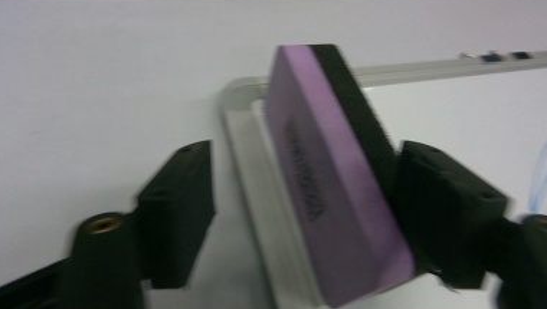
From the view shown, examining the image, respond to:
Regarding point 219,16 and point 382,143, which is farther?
point 219,16

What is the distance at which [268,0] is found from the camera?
262 mm

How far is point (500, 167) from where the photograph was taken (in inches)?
7.35

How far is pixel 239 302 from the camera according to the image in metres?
0.134

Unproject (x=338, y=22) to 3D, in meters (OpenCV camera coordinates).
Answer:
(0.055, -0.110, 0.258)

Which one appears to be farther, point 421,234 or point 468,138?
point 468,138

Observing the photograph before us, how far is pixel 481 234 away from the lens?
6.7 centimetres

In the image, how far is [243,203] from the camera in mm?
159

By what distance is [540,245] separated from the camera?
2.26 inches

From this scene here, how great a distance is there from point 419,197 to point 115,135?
0.153m

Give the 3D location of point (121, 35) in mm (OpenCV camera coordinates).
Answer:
(-104, -82, 211)

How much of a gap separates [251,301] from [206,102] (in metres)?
0.115

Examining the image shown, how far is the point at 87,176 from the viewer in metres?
0.154

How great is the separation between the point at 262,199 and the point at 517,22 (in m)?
0.331

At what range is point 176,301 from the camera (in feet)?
0.429

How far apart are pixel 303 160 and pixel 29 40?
0.194 meters

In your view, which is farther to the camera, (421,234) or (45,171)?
(45,171)
